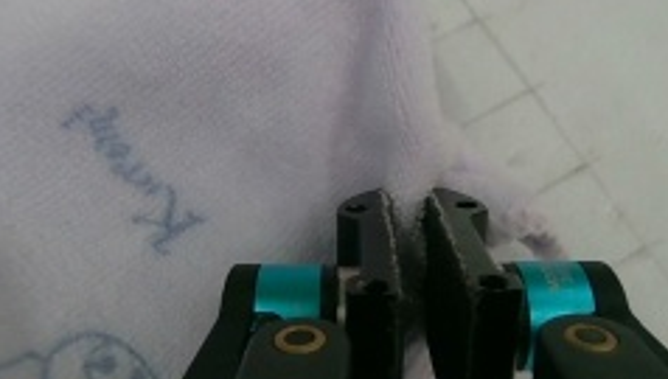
- Report the depth value at the point at <666, 231>. Answer in inches. Round it.
- 5 in.
- how far away is the point at <85, 234> from the camera in this shot
Answer in inches. Round it.
- 4 in.
- Estimate the real-world distance between the point at <85, 234> and the point at <666, 231>. Answer in inches. Round it.
- 4 in.
- please estimate depth for the point at <51, 234>
Answer in inches. Round it.
- 4 in.
- depth from camera for the point at <223, 85>
Answer in inches. Round it.
- 4 in.
